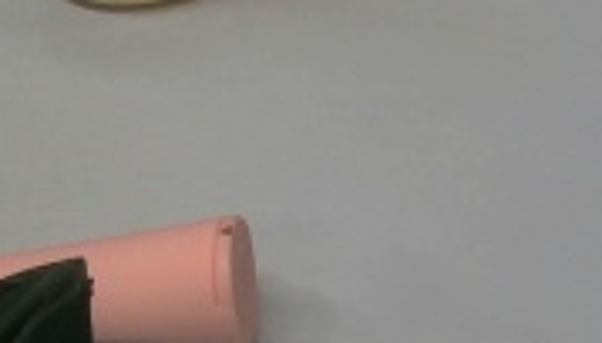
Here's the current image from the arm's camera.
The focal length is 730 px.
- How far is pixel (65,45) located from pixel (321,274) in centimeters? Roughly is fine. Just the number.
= 18
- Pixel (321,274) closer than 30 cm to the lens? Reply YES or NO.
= YES
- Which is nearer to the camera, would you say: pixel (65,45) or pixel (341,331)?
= pixel (341,331)
